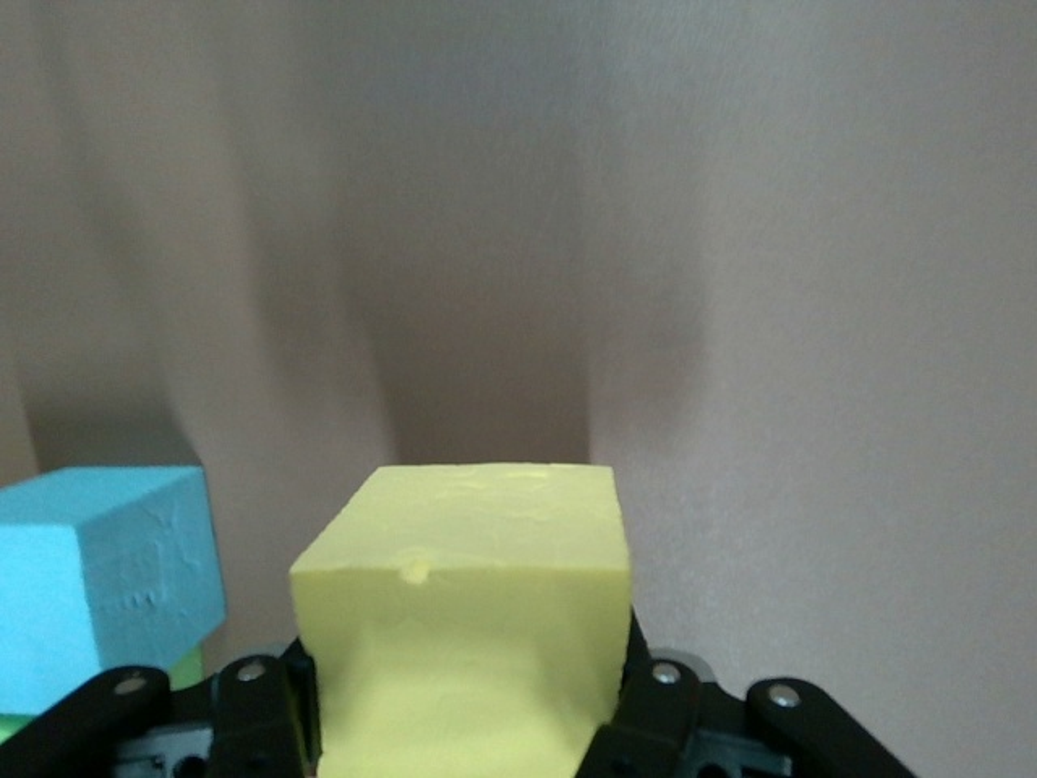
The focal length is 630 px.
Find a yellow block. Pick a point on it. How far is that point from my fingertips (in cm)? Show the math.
Where the fingertips would meet: at (484, 633), depth: about 16.4 cm
Yellow block: at (462, 598), depth: about 11.2 cm
Ahead = object depth - fingertip depth = 11.2 - 16.4 = -5.2 cm
Right of the fingertips: about -0.1 cm
Down from the fingertips: about -2.6 cm
Distance = sqrt(ahead^2 + right^2 + down^2) = sqrt((-5.2)^2 + (-0.1)^2 + (-2.6)^2) = 5.8 cm
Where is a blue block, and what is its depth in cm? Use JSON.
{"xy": [109, 563], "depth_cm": 18.7}
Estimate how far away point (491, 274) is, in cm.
20.3
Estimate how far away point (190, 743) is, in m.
0.103
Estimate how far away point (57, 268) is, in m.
0.223
